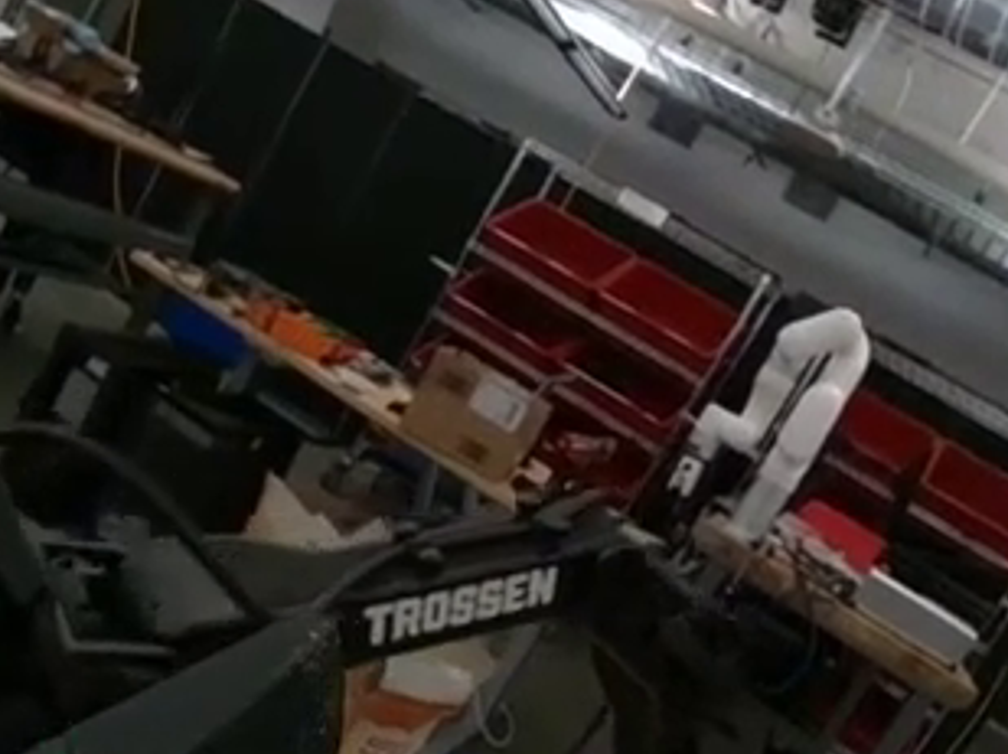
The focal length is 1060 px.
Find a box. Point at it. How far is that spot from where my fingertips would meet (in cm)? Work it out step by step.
Where the fingertips would meet: pixel (698, 671), depth ≈ 11.0 cm
Box: pixel (474, 412), depth ≈ 293.4 cm
Forward = object depth - fingertip depth = 293.4 - 11.0 = 282.4 cm
Right of the fingertips ≈ -35.9 cm
Down from the fingertips ≈ -22.2 cm
Distance = √(forward² + right² + down²) = √(282.4² + (-35.9)² + (-22.2)²) = 285.5 cm
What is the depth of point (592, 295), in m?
4.511
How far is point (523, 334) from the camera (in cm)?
438.9
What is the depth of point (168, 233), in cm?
390.6
